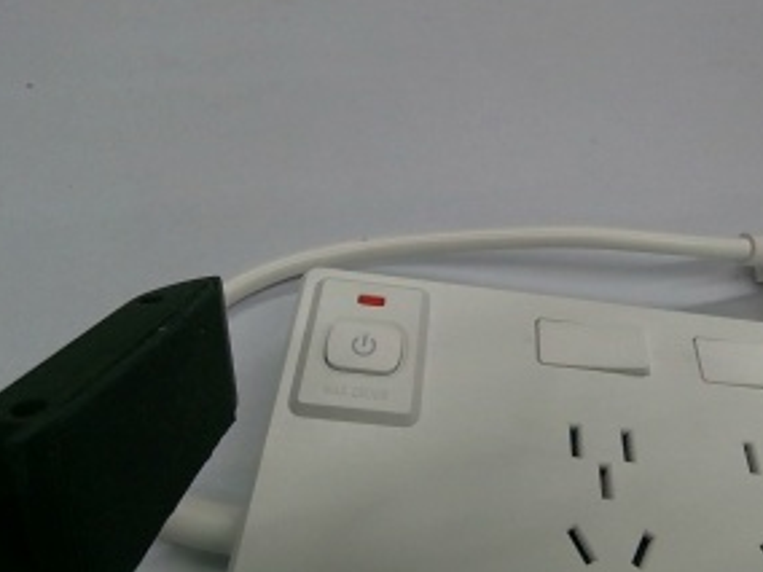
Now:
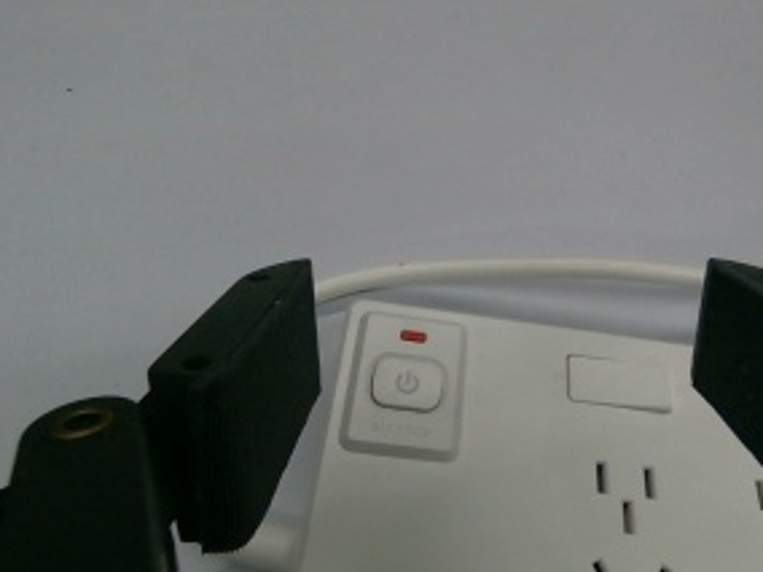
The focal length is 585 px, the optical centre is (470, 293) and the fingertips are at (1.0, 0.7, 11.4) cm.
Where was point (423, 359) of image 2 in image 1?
[381, 322]
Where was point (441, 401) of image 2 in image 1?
[401, 363]
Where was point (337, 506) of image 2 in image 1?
[283, 477]
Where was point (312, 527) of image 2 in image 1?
[254, 503]
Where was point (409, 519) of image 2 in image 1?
[363, 486]
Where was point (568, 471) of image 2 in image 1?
[539, 435]
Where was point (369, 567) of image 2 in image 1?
[316, 539]
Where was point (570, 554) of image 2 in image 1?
[542, 522]
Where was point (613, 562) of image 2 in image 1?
[590, 529]
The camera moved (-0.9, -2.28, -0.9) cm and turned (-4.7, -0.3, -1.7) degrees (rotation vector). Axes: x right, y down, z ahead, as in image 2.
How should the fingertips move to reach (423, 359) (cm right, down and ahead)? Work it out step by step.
Match in image 1: (381, 322)
Lens distortion: small
Without the rotation = (381, 322) rotated by (4.7, 0.3, 1.7) degrees = (384, 271)
Parallax in y = 271 - 359 = -88 px
Pixels from centre = 271 - 293 = -22 px
Depth = (focal length * move down - pixels from centre * move ahead) / parallax = (585 * (-2.28) - (-22) * (-0.9)) / (-88) = (-1333.8 - 19.8) / (-88) = -1353.6 / (-88) = 15.4 cm
Right of the camera = (x - centre x) * depth / focal length = (423 - 470) * 15.4 / 585 = -1.2 cm
Down from the camera = (y - centre y) * depth / focal length = (359 - 293) * 15.4 / 585 = 1.7 cm
From the fingertips = (right, down, depth) - fingertips = (-1.2, 1.7, 15.4) - (1.0, 0.7, 11.4) = (-2.2, 1.0, 4.0) cm
Is that point where the fingertips would close? no
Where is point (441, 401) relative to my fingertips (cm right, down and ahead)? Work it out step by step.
Match in image 1: (401, 363)
Lens distortion: small
Without the rotation = (401, 363) rotated by (4.7, 0.3, 1.7) degrees = (403, 313)
Parallax in y = 313 - 401 = -88 px
Pixels from centre = 313 - 293 = 20 px
Depth = (focal length * move down - pixels from centre * move ahead) / parallax = (585 * (-2.28) - 20 * (-0.9)) / (-88) = (-1333.8 - (-18)) / (-88) = -1315.8 / (-88) = 15.0 cm
Right of the camera = (x - centre x) * depth / focal length = (441 - 470) * 15.0 / 585 = -0.7 cm
Down from the camera = (y - centre y) * depth / focal length = (401 - 293) * 15.0 / 585 = 2.8 cm
From the fingertips = (right, down, depth) - fingertips = (-0.7, 2.8, 15.0) - (1.0, 0.7, 11.4) = (-1.7, 2.1, 3.6) cm
Is that point where the fingertips would close? no
